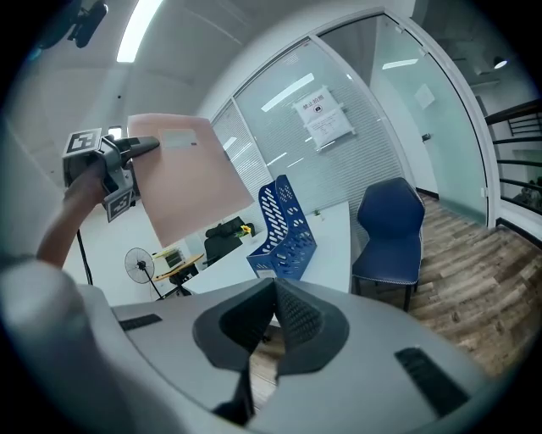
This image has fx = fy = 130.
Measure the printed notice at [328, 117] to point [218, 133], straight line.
approx. 135.5 centimetres
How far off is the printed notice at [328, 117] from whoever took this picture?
approx. 83.2 centimetres
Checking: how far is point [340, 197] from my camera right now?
approx. 100.0 centimetres
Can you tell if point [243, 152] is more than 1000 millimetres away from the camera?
yes
